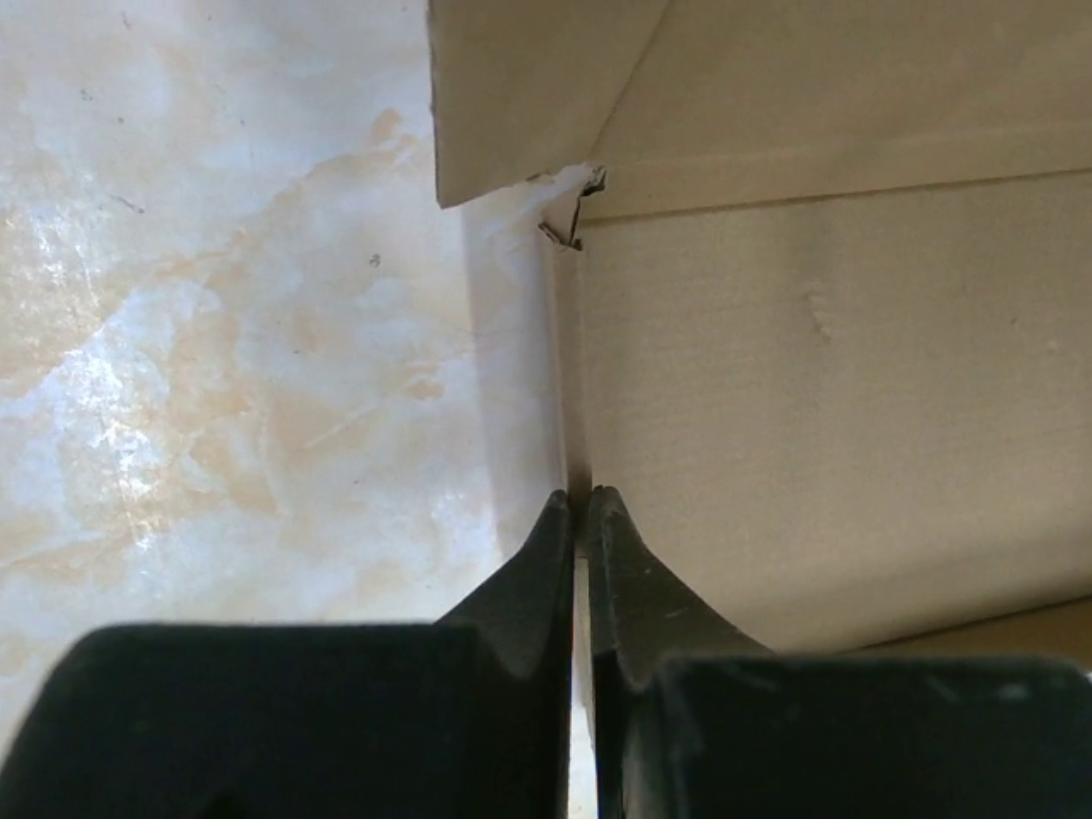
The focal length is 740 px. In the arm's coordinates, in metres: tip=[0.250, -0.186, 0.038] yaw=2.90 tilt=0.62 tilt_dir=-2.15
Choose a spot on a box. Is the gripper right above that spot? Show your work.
Box: at (929, 365)
Where the gripper would land: (564, 466)
Offset right in the picture: about 0.095 m
Offset up in the picture: about 0.018 m
Picture right, in the arm's axes = (cos(yaw), sin(yaw)) = (cos(2.90), sin(2.90)) = (-0.971, 0.239)
Picture up, in the arm's axes = (-sin(yaw), cos(yaw)) = (-0.239, -0.971)
Move = offset right * picture right + offset up * picture up = 0.095 * (-0.971, 0.239) + 0.018 * (-0.239, -0.971) = (-0.097, 0.005) m
Goal = tip + move = (0.250, -0.186) + (-0.097, 0.005) = (0.153, -0.181) m
Length of the move = sqrt((-0.097)^2 + 0.005^2) = 0.097 m
Lined up (within 0.02 m)? 0.097 >= 0.02, so no
